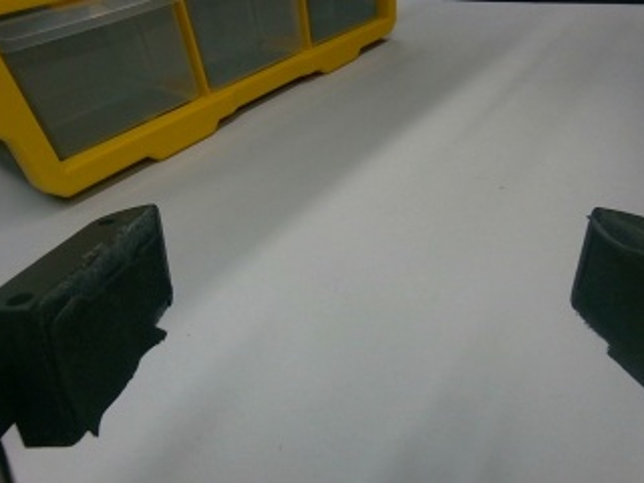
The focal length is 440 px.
What distance separates the yellow cabinet seen at 65,172 from the camera, in cm? 27.2 cm.
